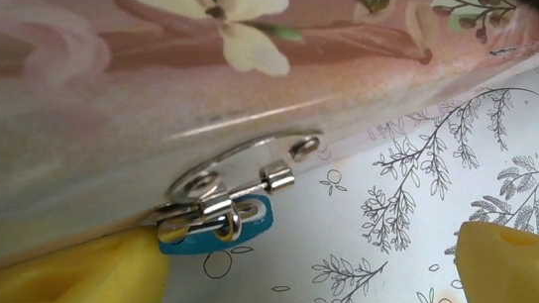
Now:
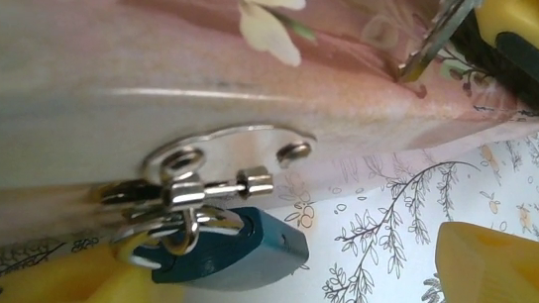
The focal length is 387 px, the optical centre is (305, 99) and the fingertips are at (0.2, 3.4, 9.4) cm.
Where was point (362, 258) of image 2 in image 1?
[402, 181]
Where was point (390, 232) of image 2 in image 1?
[433, 157]
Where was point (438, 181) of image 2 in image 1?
[488, 108]
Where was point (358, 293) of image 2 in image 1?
[398, 212]
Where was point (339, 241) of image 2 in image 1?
[377, 165]
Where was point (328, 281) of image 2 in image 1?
[367, 201]
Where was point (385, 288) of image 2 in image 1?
[428, 208]
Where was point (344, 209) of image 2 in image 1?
[382, 137]
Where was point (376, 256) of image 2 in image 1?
[417, 180]
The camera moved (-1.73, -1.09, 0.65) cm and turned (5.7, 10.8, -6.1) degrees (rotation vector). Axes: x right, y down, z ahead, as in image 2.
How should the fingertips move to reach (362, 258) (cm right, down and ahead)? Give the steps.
In image 1: (402, 181)
Lens distortion: small
Without the rotation = (402, 181) rotated by (-5.7, -10.8, 6.1) degrees = (318, 226)
Disparity in x = 318 - 362 = -44 px
Pixels from centre = 318 - 305 = 13 px
Depth = (focal length * move right - pixels from centre * move ahead) / disparity = (387 * (-1.73) - 13 * 0.65) / (-44) = (-669.51 - 8.45) / (-44) = -677.96 / (-44) = 15.4 cm
Right of the camera = (x - centre x) * depth / focal length = (362 - 305) * 15.4 / 387 = 2.3 cm
Down from the camera = (y - centre y) * depth / focal length = (258 - 99) * 15.4 / 387 = 6.3 cm
Offset = (right, down, depth) - fingertips = (2.3, 6.3, 15.4) - (0.2, 3.4, 9.4) = (2.1, 2.9, 6.0) cm
Is that point where the fingertips would close? no
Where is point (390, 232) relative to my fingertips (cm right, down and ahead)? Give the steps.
In image 1: (433, 157)
Lens distortion: small
Without the rotation = (433, 157) rotated by (-5.7, -10.8, 6.1) degrees = (349, 203)
Disparity in x = 349 - 390 = -41 px
Pixels from centre = 349 - 305 = 44 px
Depth = (focal length * move right - pixels from centre * move ahead) / disparity = (387 * (-1.73) - 44 * 0.65) / (-41) = (-669.51 - 28.6) / (-41) = -698.11 / (-41) = 17.0 cm
Right of the camera = (x - centre x) * depth / focal length = (390 - 305) * 17.0 / 387 = 3.7 cm
Down from the camera = (y - centre y) * depth / focal length = (232 - 99) * 17.0 / 387 = 5.8 cm
Offset = (right, down, depth) - fingertips = (3.7, 5.8, 17.0) - (0.2, 3.4, 9.4) = (3.5, 2.4, 7.6) cm
Is that point where the fingertips would close? no
